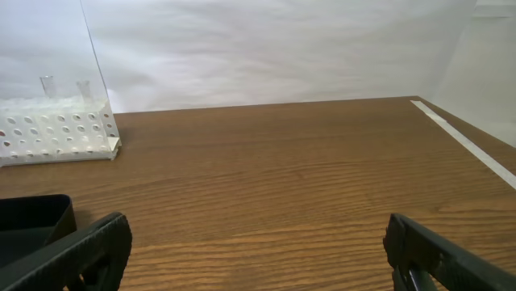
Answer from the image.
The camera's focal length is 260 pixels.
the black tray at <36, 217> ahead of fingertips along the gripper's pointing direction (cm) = 12.4
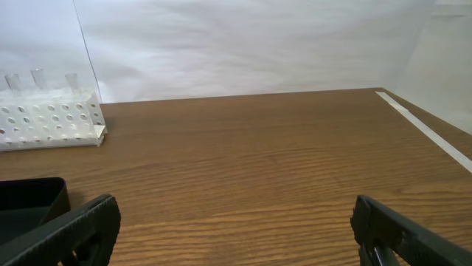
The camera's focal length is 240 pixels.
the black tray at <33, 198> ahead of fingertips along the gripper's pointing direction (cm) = 12.4
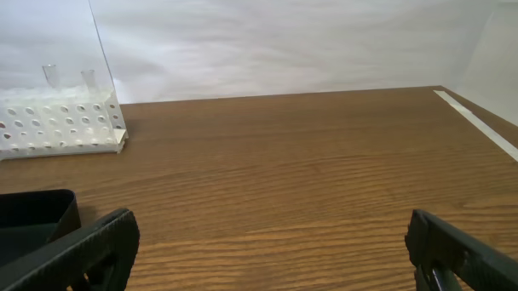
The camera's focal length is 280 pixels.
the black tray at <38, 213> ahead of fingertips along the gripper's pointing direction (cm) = 12.4
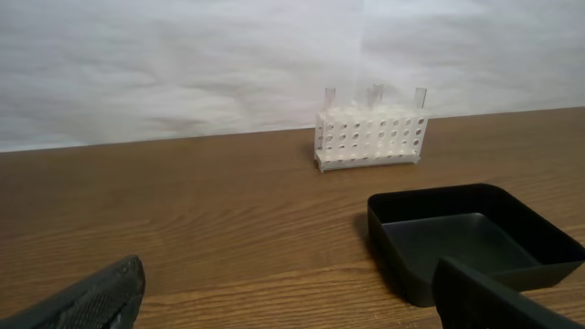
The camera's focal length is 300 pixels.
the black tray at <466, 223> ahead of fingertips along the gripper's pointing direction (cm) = 24.2
